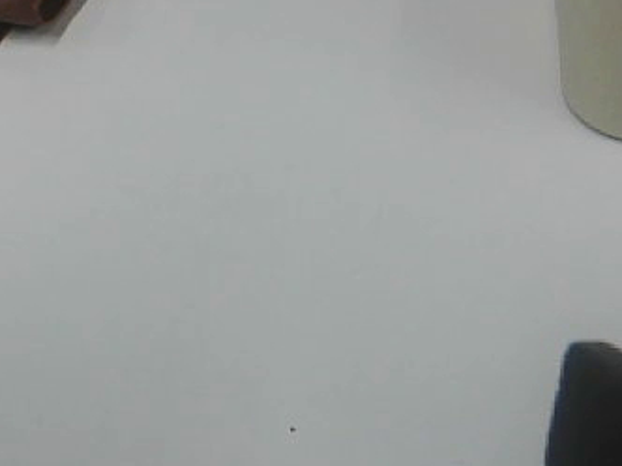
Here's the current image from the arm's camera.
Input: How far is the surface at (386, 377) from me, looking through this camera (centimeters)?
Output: 40.2 cm
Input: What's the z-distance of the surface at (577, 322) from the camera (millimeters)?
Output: 428 mm
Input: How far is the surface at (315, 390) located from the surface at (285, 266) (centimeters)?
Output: 6.1 cm
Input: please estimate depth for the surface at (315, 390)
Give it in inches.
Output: 15.5 in
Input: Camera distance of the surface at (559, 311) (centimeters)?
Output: 43.1 cm
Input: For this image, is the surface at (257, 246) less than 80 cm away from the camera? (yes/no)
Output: yes
